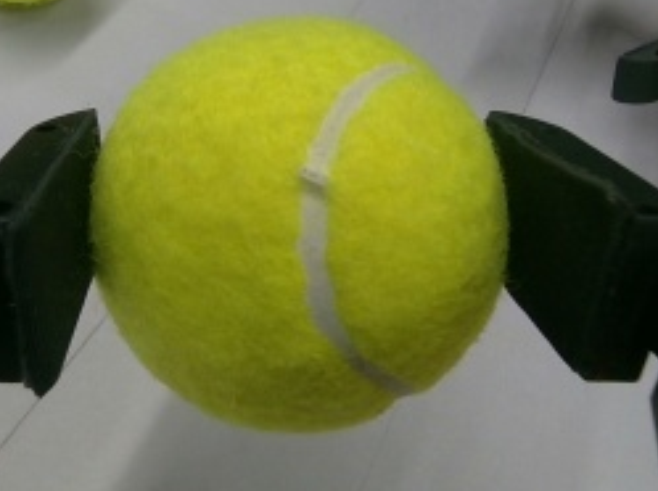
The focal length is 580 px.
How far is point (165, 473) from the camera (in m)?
0.159
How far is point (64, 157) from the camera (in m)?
0.090
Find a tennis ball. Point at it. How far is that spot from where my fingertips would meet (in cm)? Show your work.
Where the fingertips would meet: at (278, 176), depth ≈ 10.8 cm
Tennis ball: at (297, 212), depth ≈ 7.7 cm
Ahead = object depth - fingertip depth = 7.7 - 10.8 = -3.1 cm
Right of the fingertips ≈ 0.1 cm
Down from the fingertips ≈ 0.6 cm
Total distance = √(ahead² + right² + down²) = √((-3.1)² + 0.1² + 0.6²) = 3.2 cm
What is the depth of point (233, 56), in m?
0.085
